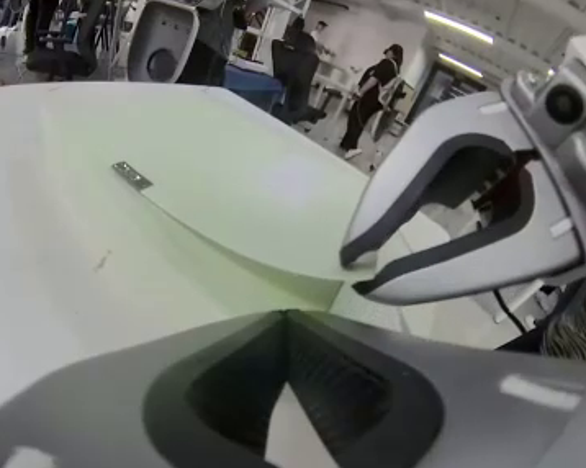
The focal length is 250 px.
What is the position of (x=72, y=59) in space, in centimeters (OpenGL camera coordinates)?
(-172.8, 129.8, -119.9)

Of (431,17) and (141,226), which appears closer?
(141,226)

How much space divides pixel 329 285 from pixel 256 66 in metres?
2.071

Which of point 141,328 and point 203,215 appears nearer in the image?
point 141,328

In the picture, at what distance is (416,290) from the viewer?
9.5cm

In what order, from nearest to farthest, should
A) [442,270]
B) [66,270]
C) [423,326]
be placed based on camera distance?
[442,270] < [66,270] < [423,326]

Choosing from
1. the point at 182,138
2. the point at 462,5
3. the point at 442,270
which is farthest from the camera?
the point at 462,5

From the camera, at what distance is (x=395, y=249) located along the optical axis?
1.077ft

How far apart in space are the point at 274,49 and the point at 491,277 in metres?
2.362

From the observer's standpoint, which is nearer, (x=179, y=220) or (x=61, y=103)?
(x=179, y=220)

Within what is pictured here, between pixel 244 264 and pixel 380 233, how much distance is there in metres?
0.141

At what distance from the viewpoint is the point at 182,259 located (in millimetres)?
194

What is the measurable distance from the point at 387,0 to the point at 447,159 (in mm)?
5861

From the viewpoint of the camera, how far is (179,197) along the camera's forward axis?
0.242m

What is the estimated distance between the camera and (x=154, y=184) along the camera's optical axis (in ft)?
0.789

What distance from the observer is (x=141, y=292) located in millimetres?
160

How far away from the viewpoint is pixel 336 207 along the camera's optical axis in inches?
13.84

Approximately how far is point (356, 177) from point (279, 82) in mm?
1919

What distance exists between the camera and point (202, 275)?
192 mm

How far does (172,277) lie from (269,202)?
0.502 feet

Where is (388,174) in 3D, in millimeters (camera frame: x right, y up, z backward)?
(44, 26, -106)

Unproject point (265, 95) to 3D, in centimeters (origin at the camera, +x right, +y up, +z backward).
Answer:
(-23.8, 124.8, -199.6)

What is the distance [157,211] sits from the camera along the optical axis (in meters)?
0.218
